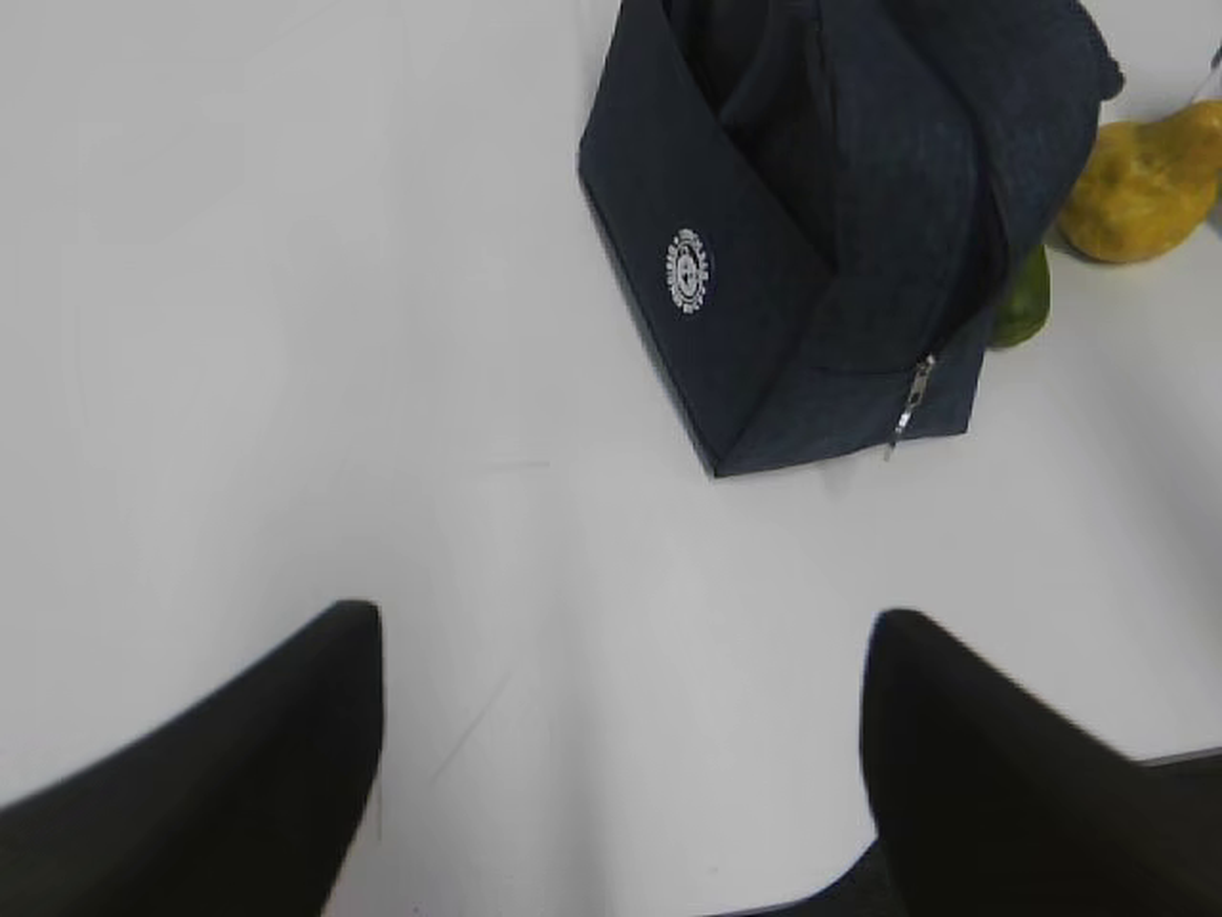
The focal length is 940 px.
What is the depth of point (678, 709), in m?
0.222
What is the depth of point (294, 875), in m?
0.092
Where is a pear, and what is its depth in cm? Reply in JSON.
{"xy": [1156, 182], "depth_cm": 28.3}
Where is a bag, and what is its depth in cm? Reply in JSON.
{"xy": [841, 213], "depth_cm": 19.0}
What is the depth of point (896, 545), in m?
0.249
